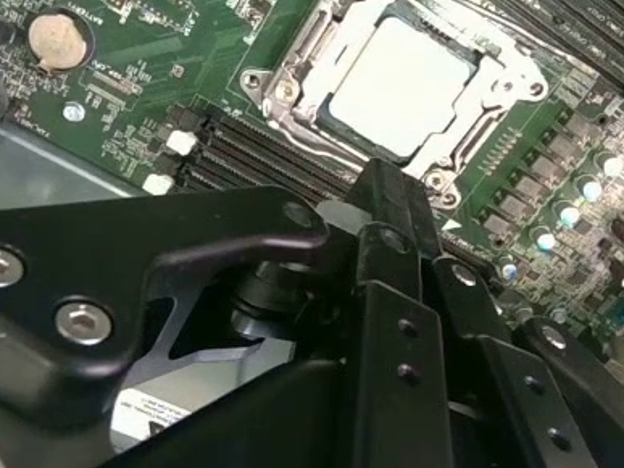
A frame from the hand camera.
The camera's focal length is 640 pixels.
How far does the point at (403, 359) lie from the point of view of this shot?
3.3 inches
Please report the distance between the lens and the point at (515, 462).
3.1 inches
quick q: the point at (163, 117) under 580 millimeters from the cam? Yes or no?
yes
